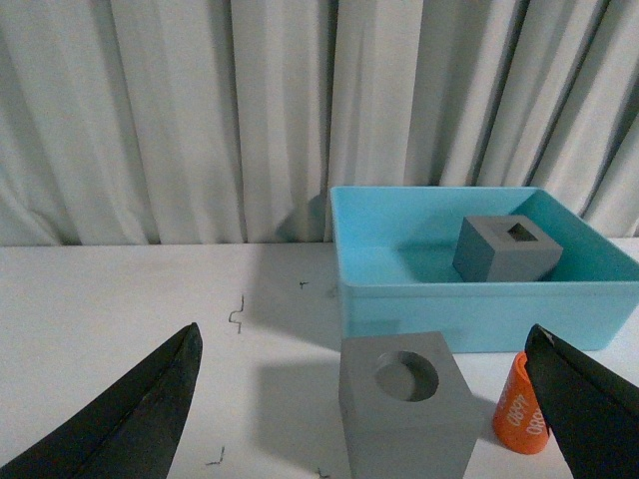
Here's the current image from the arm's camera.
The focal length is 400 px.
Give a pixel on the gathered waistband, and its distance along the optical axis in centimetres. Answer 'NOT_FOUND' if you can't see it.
NOT_FOUND
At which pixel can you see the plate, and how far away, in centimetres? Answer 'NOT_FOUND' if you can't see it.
NOT_FOUND
Locate the cylinder and estimate the distance from the camera (centimetres). Answer 'NOT_FOUND' if you can't see it.
(x=519, y=411), 32.0 cm
